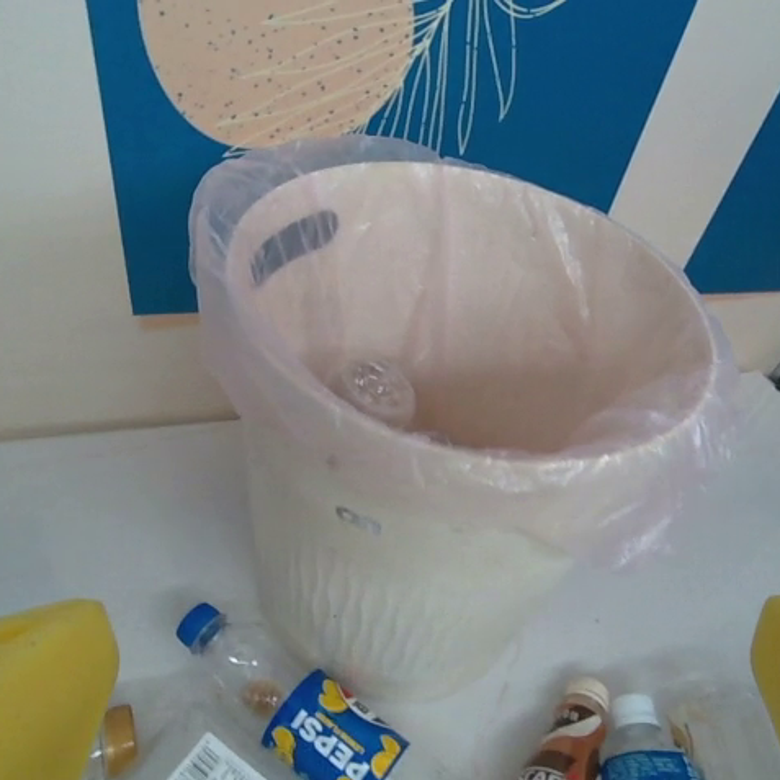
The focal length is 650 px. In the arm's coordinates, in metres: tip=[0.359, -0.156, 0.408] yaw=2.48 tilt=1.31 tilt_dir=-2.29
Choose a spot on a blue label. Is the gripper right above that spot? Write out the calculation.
Blue label: at (326, 735)
Spot straight below the gripper: below the image
Error right in the image ≈ 0.000 m
Error up in the image ≈ 0.107 m
Image right, in the arm's axes = (cos(yaw), sin(yaw)) = (cos(2.48), sin(2.48)) = (-0.789, 0.614)
Image up, in the arm's axes = (-sin(yaw), cos(yaw)) = (-0.614, -0.789)
Move = error right * image right + error up * image up = 0.000 * (-0.789, 0.614) + 0.107 * (-0.614, -0.789) = (-0.066, -0.084) m
New position = tip + move = (0.359, -0.156) + (-0.066, -0.084) = (0.293, -0.240) m
Length of the move = sqrt((-0.066)^2 + (-0.084)^2) = 0.107 m
Lined up (within 0.02 m)? 0.107 >= 0.02, so no
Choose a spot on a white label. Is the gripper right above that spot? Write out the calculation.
White label: at (205, 759)
Spot straight below the gripper: below the image
Error right in the image ≈ -0.068 m
Error up in the image ≈ 0.090 m
Image right, in the arm's axes = (cos(yaw), sin(yaw)) = (cos(2.48), sin(2.48)) = (-0.789, 0.614)
Image up, in the arm's axes = (-sin(yaw), cos(yaw)) = (-0.614, -0.789)
Move = error right * image right + error up * image up = -0.068 * (-0.789, 0.614) + 0.090 * (-0.614, -0.789) = (-0.002, -0.113) m
New position = tip + move = (0.359, -0.156) + (-0.002, -0.113) = (0.357, -0.269) m
Length of the move = sqrt((-0.002)^2 + (-0.113)^2) = 0.113 m
Lined up (within 0.02 m)? 0.113 >= 0.02, so no
